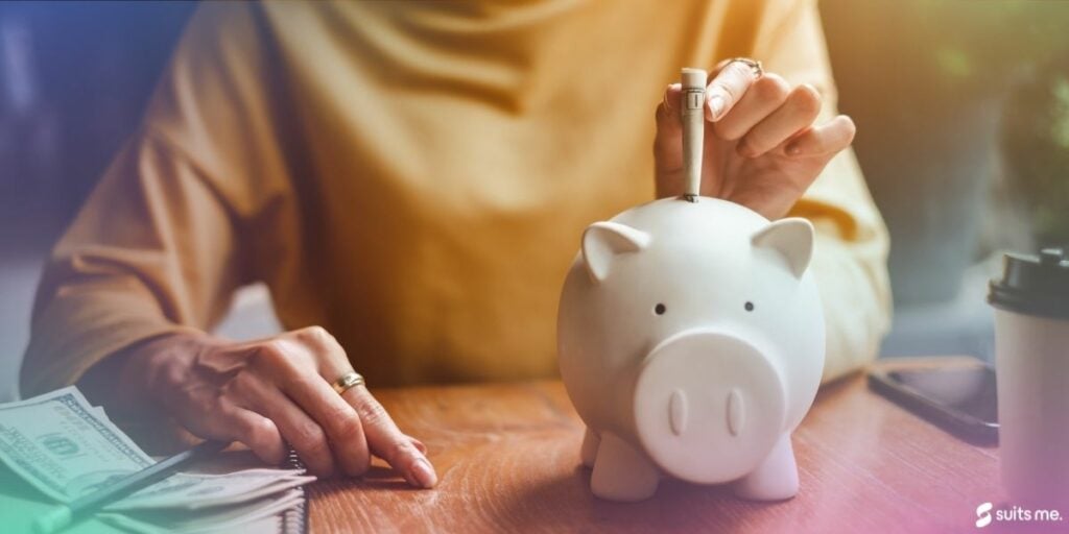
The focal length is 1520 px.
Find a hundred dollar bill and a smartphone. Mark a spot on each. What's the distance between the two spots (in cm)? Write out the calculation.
Hundred dollar bill: at (212, 490), depth ≈ 75.9 cm
Smartphone: at (945, 395), depth ≈ 95.5 cm
Gap in the image plane ≈ 41.9 cm
Depth gap = 95.5 - 75.9 = 19.6 cm
Distance = √(gap in the image plane² + depth gap²) = √(41.9² + 19.6²) = 46.3 cm
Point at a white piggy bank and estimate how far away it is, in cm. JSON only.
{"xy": [692, 347], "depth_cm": 70.0}
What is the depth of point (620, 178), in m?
1.055
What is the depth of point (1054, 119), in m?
1.133
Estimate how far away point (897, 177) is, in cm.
125.7
